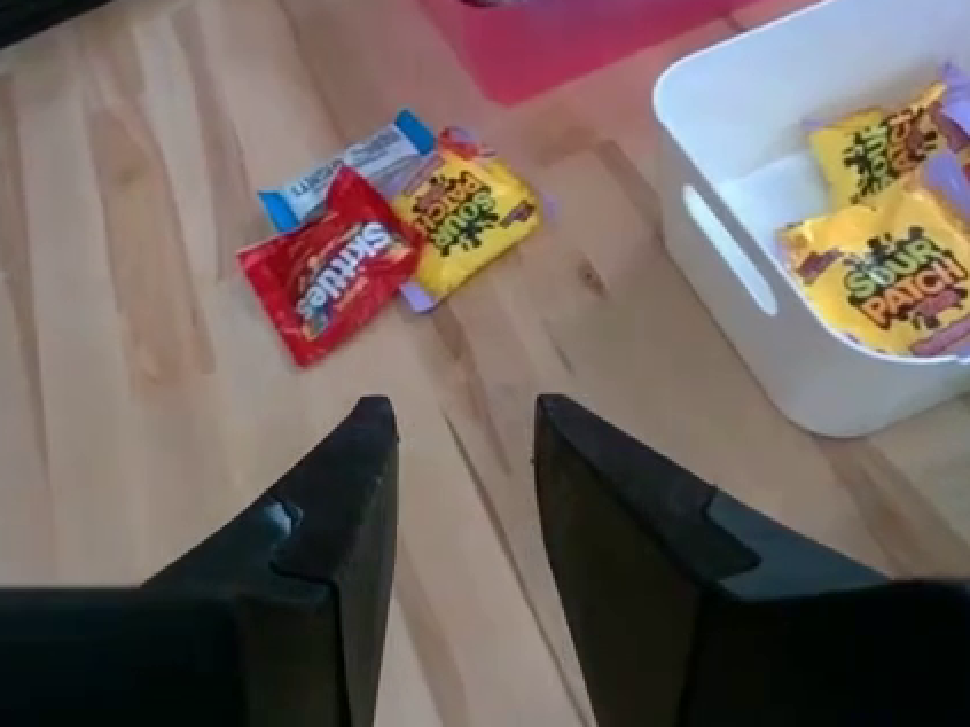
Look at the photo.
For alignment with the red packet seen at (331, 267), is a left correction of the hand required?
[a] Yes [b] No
a
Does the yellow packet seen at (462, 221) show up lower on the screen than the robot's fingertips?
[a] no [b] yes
a
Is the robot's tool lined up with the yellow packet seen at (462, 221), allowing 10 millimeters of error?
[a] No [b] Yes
a
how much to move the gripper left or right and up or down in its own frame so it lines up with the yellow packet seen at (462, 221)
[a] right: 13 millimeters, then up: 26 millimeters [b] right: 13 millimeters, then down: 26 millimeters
b
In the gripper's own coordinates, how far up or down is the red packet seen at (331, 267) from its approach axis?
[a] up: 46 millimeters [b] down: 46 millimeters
b
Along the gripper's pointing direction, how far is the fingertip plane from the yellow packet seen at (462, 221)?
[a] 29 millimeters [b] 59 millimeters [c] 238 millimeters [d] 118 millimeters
c
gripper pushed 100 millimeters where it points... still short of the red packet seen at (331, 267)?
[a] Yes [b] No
a
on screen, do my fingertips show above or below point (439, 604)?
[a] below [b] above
b
